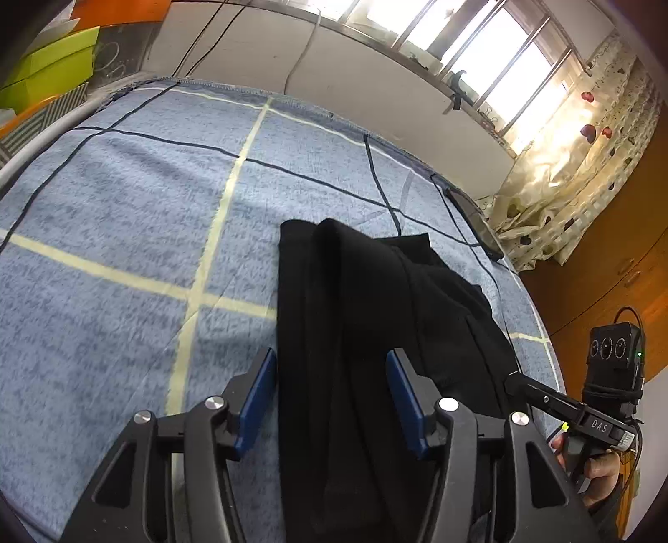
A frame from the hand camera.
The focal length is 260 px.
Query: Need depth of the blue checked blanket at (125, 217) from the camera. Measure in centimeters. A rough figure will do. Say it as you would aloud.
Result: twelve centimetres
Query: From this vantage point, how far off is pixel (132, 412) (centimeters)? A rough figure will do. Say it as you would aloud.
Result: seven centimetres
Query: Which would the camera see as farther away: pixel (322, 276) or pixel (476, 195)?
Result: pixel (476, 195)
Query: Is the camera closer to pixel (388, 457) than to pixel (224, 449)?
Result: no
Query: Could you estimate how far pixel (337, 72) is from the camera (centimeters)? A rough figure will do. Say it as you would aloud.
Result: forty-three centimetres
